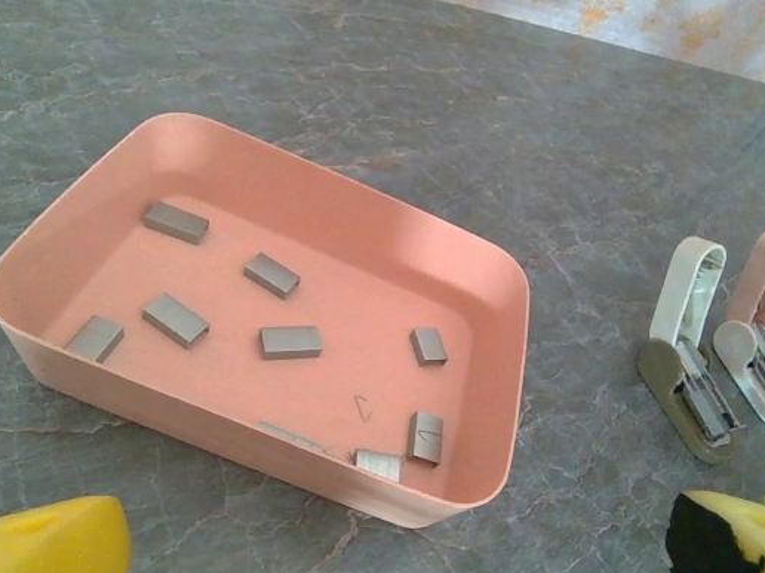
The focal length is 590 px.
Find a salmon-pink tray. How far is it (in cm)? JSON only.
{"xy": [189, 413], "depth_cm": 18.2}
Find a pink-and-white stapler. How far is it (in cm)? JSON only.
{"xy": [759, 345], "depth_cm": 33.1}
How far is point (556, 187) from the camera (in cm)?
40.6
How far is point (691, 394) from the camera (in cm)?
29.0
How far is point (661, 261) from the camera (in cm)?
39.2
